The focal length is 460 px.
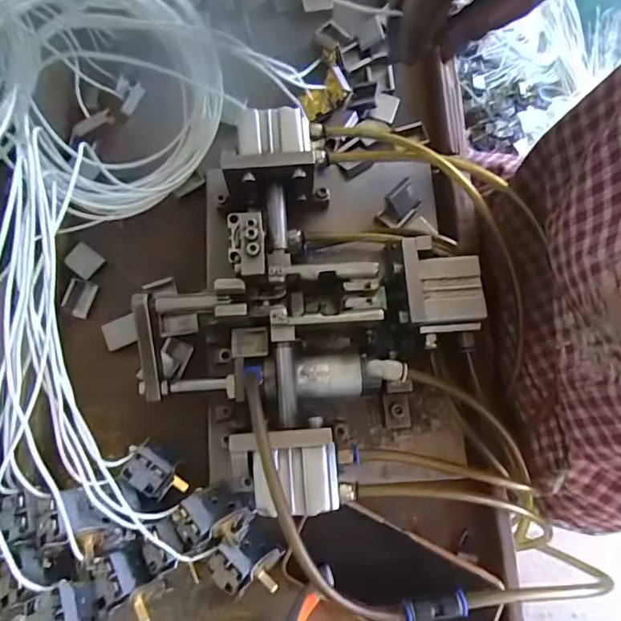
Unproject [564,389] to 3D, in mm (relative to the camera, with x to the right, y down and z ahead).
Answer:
(174, 54, 316)

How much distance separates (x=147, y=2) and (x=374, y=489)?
0.38 metres

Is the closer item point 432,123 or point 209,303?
point 209,303

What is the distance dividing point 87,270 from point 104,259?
0.71 inches

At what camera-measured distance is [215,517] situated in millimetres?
346

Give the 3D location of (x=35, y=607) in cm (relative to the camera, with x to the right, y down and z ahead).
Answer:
(-16.3, 17.7, 27.4)

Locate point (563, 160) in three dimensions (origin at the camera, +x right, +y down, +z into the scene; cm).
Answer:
(17.5, -10.4, 31.8)

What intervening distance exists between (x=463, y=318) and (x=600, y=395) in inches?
4.47

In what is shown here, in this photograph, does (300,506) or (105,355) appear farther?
(105,355)

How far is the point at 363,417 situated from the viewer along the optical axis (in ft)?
1.32

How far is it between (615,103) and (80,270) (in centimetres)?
43.3

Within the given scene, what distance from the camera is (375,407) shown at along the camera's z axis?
0.40 meters

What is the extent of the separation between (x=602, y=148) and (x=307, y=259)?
0.24 metres

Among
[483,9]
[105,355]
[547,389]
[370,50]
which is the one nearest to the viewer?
[483,9]

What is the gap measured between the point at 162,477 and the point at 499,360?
11.63 inches

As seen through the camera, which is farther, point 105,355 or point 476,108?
point 476,108

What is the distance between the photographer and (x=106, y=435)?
0.41m

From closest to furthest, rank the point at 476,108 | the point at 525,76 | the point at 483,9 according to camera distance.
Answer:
the point at 483,9, the point at 476,108, the point at 525,76

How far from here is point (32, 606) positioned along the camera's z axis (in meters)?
0.28

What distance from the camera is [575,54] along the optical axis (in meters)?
1.29

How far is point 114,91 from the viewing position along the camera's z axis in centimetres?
46.5

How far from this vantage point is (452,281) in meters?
0.37

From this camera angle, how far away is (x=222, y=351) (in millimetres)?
401
